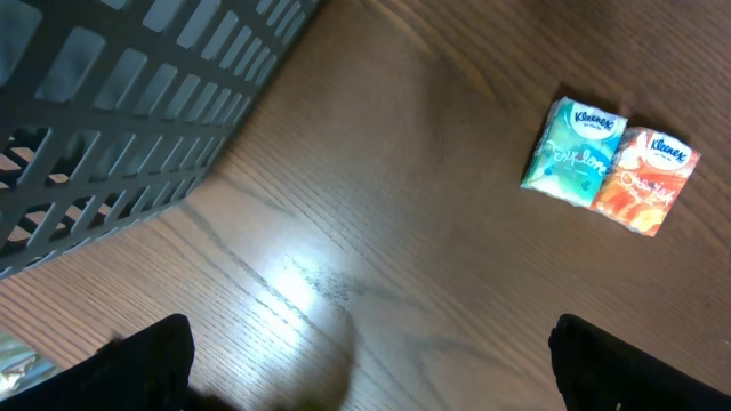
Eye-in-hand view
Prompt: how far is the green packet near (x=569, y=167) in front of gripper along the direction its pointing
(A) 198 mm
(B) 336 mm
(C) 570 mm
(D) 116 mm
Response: (A) 198 mm

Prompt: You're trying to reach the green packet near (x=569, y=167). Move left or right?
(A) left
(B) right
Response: (B) right

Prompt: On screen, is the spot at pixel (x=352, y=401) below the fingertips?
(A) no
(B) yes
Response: (B) yes

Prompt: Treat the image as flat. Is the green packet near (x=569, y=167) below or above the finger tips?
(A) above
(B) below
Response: (A) above

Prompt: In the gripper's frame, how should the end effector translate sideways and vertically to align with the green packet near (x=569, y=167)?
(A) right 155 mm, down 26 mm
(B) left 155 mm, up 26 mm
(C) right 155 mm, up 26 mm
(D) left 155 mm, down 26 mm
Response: (A) right 155 mm, down 26 mm

